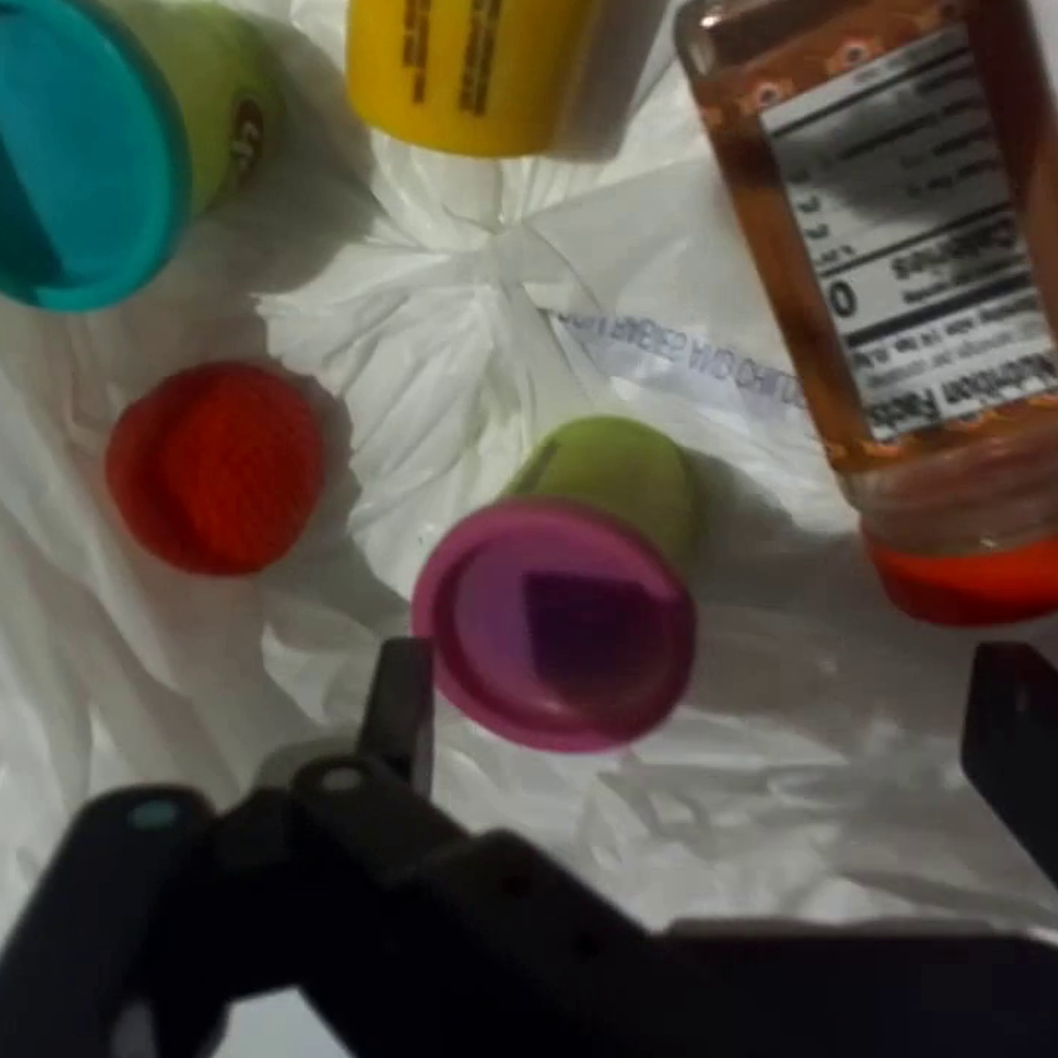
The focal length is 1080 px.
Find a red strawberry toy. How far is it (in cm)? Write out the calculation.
Location: (219, 469)
Endpoints: (105, 468), (325, 468)
Span in pixels = 325 - 105 = 220 px
Actual span ≈ 4.5 cm
Distance from the camera = focal length * actual span / span in pixels = 1080 * 4.5 / 220 = 22.1 cm
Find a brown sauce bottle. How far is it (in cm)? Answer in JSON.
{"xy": [917, 265], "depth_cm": 15.2}
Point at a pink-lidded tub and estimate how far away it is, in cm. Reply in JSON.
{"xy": [557, 625], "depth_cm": 17.8}
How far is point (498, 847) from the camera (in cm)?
9.8
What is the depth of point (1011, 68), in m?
0.139
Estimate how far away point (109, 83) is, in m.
0.163
